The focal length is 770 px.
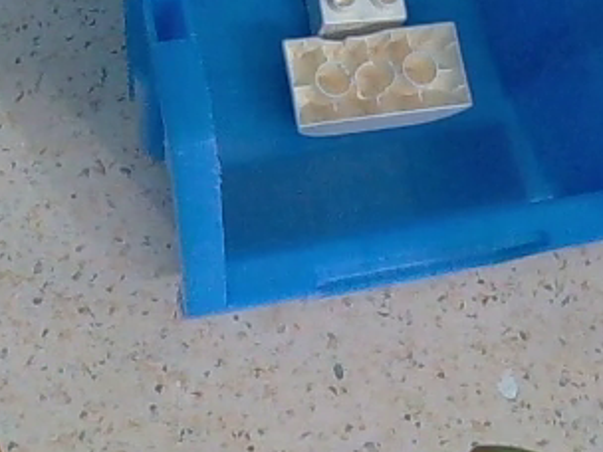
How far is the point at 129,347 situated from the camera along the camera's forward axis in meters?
0.268

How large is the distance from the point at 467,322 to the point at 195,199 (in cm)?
14.6

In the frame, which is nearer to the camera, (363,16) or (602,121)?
(602,121)

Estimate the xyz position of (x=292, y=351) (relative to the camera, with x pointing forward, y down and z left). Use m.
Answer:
(0.280, 0.045, 0.004)

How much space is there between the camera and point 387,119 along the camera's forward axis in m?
0.280

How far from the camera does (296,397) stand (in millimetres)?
277

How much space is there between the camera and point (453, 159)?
30.0cm

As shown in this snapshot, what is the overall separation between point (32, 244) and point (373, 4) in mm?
150

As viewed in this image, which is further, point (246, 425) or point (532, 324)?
point (532, 324)

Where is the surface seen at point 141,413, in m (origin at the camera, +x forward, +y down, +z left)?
(0.266, 0.065, 0.056)

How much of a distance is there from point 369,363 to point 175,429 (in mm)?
73

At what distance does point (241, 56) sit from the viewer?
11.43 inches

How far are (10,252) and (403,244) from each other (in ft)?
0.446

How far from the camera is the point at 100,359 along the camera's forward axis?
0.266m

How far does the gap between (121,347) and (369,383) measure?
0.294ft

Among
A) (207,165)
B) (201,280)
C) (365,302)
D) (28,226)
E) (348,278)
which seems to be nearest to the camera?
(207,165)

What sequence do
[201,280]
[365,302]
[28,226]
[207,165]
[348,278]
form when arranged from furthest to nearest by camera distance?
[365,302]
[28,226]
[348,278]
[201,280]
[207,165]

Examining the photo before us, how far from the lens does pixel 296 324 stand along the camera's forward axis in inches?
11.08

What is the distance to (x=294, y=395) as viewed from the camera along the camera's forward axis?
27.7 centimetres

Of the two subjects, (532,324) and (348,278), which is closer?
(348,278)

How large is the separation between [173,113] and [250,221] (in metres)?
0.114

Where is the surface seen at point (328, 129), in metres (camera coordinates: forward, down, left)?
(0.278, -0.035, -0.009)

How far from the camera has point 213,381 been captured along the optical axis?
0.894 feet
